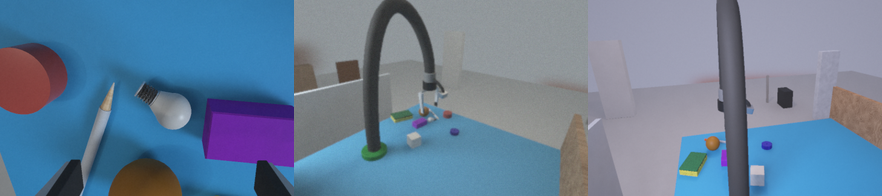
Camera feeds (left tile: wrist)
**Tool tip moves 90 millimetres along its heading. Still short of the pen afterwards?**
no

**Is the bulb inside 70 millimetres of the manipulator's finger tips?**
yes

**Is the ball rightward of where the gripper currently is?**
no

